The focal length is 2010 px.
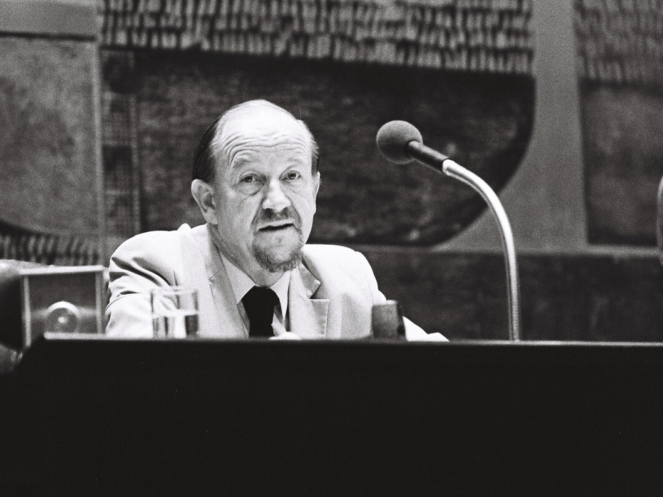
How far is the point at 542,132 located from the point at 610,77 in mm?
395

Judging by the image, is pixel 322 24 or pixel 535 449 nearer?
pixel 535 449

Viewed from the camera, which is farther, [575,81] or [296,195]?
[575,81]

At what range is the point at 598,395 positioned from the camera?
108 inches

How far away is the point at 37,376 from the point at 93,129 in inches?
155

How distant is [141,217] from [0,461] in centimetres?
370

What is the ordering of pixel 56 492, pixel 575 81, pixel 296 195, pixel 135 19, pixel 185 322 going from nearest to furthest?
pixel 56 492 → pixel 185 322 → pixel 296 195 → pixel 135 19 → pixel 575 81

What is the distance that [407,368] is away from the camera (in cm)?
260

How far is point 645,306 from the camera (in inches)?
301

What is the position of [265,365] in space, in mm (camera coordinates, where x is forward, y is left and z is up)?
(2535, 83, -148)

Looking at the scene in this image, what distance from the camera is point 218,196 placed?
4503mm

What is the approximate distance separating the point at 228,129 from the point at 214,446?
2.01 m

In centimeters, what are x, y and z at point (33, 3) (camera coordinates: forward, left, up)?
(624, 93, 76)

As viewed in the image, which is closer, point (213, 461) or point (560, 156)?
point (213, 461)

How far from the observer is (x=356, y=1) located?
7.08m

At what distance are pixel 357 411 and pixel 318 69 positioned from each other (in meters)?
4.49

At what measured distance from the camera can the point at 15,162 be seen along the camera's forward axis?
6149 millimetres

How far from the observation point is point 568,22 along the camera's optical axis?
768 centimetres

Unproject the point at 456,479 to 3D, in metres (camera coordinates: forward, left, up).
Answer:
(2.65, -0.17, -0.30)

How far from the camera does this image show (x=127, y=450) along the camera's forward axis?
2.51 m

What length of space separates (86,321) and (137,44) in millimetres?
3524

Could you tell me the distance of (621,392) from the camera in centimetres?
278

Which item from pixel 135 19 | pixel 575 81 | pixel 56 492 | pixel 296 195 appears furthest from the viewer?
pixel 575 81
